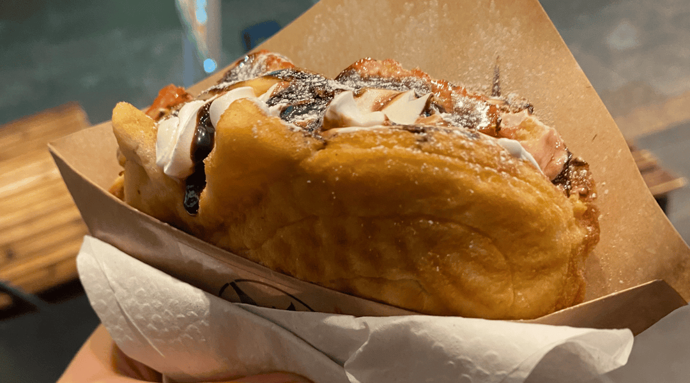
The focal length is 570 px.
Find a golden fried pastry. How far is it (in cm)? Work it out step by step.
Position in the image: (371, 186)
Opposite edges: (115, 131), (595, 234)
Apparent span = sqrt((595 - 115)**2 + (234 - 131)**2) = 491 px
Actual span ~ 15.0 cm
Distance = focal length * actual span / apparent span = 570 * 15.0 / 491 = 17.4 cm
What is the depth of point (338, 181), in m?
0.166
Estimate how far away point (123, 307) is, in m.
0.232
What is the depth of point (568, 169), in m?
0.200
